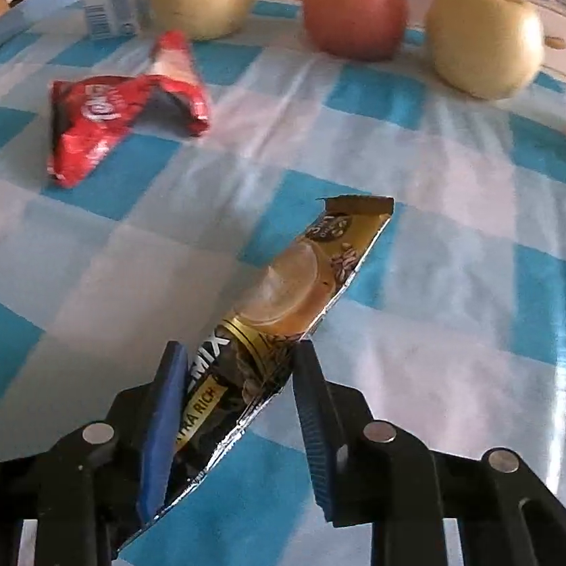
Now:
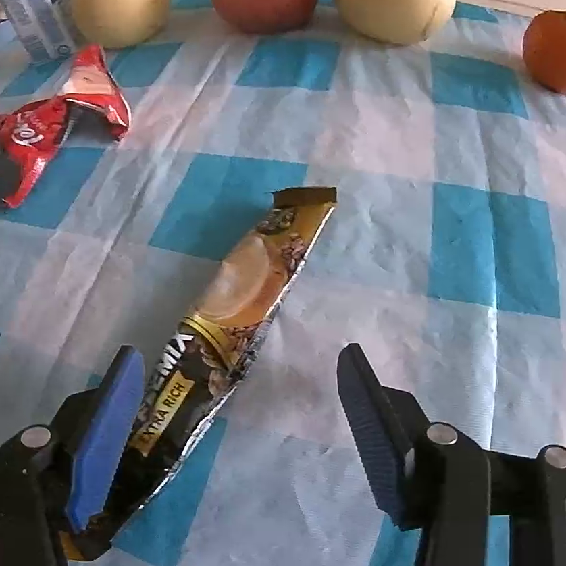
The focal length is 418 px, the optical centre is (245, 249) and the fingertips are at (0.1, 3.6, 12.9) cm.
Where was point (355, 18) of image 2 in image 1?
[445, 64]
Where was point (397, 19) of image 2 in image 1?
[487, 74]
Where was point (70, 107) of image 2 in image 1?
[156, 90]
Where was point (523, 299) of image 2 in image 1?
out of view
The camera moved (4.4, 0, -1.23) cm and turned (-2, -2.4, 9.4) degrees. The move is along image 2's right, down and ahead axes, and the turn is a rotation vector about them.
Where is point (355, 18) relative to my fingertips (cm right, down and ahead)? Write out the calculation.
In image 1: (445, 64)
Lens distortion: too large to triangulate
Depth ≈ 22.0 cm
Right of the camera ≈ 6.7 cm
Down from the camera ≈ -14.1 cm
Offset = (right, down, depth) - fingertips = (6.7, -14.1, 22.0) - (0.1, 3.6, 12.9) = (6.6, -17.7, 9.1) cm
Between the fingers? no
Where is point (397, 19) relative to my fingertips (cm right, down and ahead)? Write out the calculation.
In image 1: (487, 74)
Lens distortion: too large to triangulate
Depth ≈ 20.1 cm
Right of the camera ≈ 8.7 cm
Down from the camera ≈ -13.2 cm
Offset = (right, down, depth) - fingertips = (8.7, -13.2, 20.1) - (0.1, 3.6, 12.9) = (8.6, -16.8, 7.2) cm
Between the fingers? no
